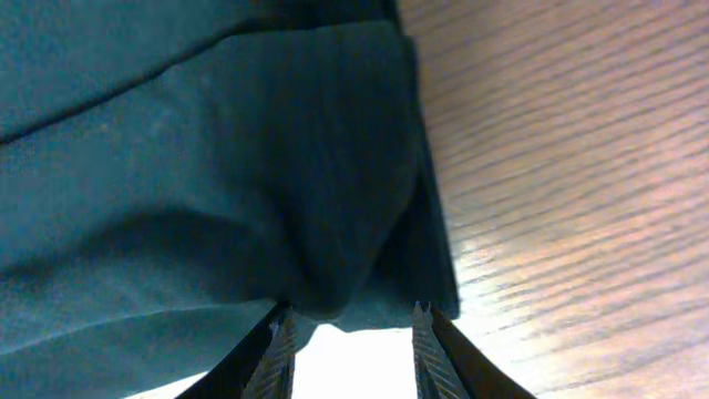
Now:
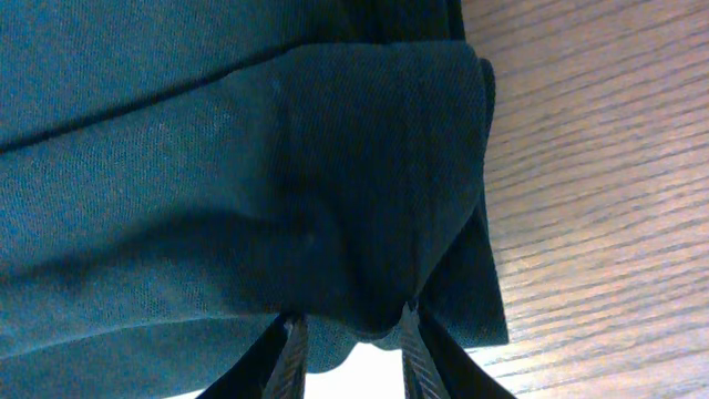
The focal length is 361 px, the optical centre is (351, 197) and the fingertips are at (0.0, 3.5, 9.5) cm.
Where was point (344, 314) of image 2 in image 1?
[299, 300]
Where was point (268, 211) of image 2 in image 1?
[214, 201]
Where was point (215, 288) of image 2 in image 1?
[173, 283]
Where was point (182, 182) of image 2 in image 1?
[133, 180]
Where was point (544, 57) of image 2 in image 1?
[483, 29]
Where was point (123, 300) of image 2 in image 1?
[86, 299]
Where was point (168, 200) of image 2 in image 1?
[123, 199]
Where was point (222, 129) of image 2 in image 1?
[163, 125]
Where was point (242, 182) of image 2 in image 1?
[188, 176]
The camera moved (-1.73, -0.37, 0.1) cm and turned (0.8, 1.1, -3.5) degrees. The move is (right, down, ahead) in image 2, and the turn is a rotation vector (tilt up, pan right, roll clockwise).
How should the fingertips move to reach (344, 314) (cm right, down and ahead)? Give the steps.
Match in image 1: (299, 300)
Lens distortion: small
With the camera's turn undone = (299, 300) rotated by (-0.8, -1.1, 3.5) degrees = (285, 302)
Shift in x = 285 - 344 = -59 px
Pixels from centre = 285 - 351 = -66 px
Depth = (focal length × move right - pixels from centre × move ahead) / shift = (361 × (-1.73) - (-66) × 0.1) / (-59) = (-624.53 - (-6.6)) / (-59) = -617.93 / (-59) = 10.5 cm
Right of the camera = (x - centre x) × depth / focal length = (344 - 351) × 10.5 / 361 = -0.2 cm
Down from the camera = (y - centre y) × depth / focal length = (314 - 197) × 10.5 / 361 = 3.4 cm
From the fingertips = (right, down, depth) - fingertips = (-0.2, 3.4, 10.5) - (0.0, 3.5, 9.5) = (-0.2, -0.1, 1.0) cm
Between the fingers? maybe
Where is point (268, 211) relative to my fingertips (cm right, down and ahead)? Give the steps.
Match in image 1: (214, 201)
Lens distortion: small
With the camera's turn undone = (214, 201) rotated by (-0.8, -1.1, 3.5) degrees = (206, 197)
Shift in x = 206 - 268 = -62 px
Pixels from centre = 206 - 351 = -145 px
Depth = (focal length × move right - pixels from centre × move ahead) / shift = (361 × (-1.73) - (-145) × 0.1) / (-62) = (-624.53 - (-14.5)) / (-62) = -610.03 / (-62) = 9.8 cm
Right of the camera = (x - centre x) × depth / focal length = (268 - 351) × 9.8 / 361 = -2.3 cm
Down from the camera = (y - centre y) × depth / focal length = (211 - 197) × 9.8 / 361 = 0.4 cm
From the fingertips = (right, down, depth) - fingertips = (-2.3, 0.4, 9.8) - (0.0, 3.5, 9.5) = (-2.3, -3.1, 0.3) cm
Between the fingers? no
